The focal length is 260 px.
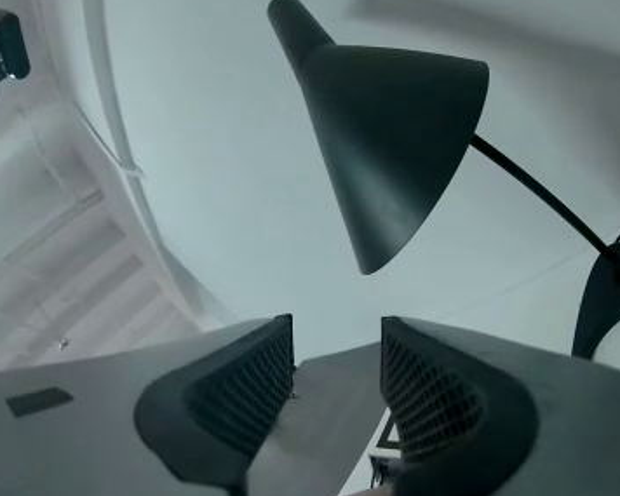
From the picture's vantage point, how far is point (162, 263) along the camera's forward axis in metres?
2.33

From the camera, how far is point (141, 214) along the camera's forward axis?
154.7cm

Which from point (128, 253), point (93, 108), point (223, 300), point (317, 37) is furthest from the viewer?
point (128, 253)

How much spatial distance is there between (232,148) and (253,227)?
26.6 cm

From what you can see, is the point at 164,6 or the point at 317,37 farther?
the point at 164,6

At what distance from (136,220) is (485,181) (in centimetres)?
241.5

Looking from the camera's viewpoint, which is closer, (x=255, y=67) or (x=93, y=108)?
(x=255, y=67)

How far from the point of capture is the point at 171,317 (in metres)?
4.55

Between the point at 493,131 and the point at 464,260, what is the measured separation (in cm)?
22.7

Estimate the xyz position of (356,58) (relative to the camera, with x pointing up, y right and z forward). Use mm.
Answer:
(100, 24, 114)

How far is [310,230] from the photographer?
59.8 cm

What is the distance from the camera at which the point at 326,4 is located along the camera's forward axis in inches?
9.21

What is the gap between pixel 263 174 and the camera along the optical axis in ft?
1.84

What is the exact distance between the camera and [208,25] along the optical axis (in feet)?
1.16

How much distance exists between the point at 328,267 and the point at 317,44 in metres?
0.56

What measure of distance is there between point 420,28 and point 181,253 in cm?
186.5

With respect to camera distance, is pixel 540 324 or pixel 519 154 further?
pixel 540 324

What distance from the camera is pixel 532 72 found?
0.17 metres

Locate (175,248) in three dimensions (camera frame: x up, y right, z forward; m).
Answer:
(-0.027, -0.950, 1.786)

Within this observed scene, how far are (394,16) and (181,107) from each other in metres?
0.58

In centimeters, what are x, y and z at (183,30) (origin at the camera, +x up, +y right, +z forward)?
(42.5, -27.3, 39.4)

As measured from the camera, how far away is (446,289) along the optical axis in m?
0.47

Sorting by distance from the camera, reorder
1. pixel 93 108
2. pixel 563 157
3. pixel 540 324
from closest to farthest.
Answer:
pixel 563 157
pixel 540 324
pixel 93 108
